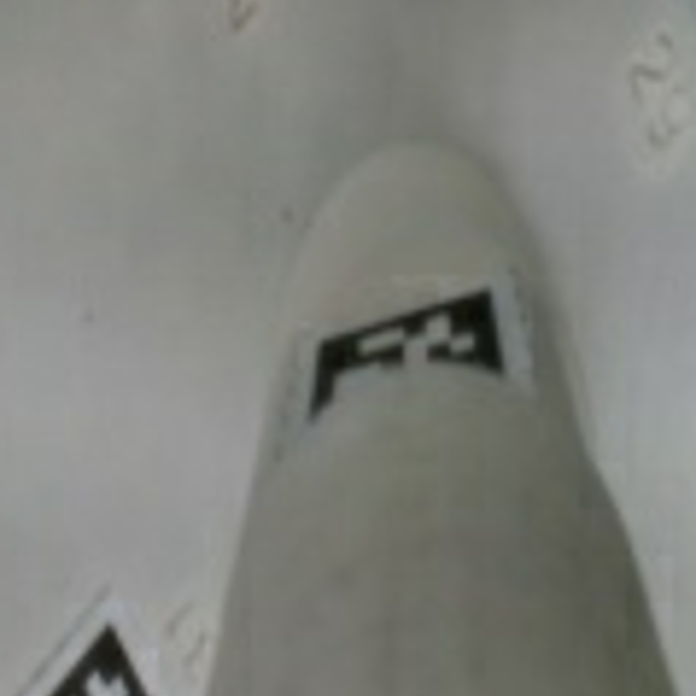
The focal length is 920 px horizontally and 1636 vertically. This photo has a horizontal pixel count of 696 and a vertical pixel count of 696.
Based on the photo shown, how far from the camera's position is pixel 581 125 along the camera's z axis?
139mm

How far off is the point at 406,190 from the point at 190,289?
0.04m

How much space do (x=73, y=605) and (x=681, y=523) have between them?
0.10 metres

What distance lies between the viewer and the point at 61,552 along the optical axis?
0.15 meters

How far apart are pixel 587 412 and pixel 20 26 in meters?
0.09

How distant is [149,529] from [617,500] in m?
0.08

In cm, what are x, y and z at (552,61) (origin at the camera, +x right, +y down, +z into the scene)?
(3.0, -2.4, 13.7)

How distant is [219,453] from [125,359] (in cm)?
1.7

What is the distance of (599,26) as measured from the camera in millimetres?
137

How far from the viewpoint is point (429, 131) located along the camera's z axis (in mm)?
139

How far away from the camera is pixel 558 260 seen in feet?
0.47

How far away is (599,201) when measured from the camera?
141 millimetres

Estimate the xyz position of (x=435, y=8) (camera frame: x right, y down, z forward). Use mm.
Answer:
(13, -28, 136)

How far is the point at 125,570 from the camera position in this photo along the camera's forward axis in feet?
0.49

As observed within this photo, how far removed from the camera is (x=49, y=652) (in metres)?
0.15

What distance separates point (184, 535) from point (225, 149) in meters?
0.04

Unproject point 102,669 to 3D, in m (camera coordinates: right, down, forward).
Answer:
(-0.041, 0.030, 0.154)

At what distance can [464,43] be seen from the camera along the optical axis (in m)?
0.14
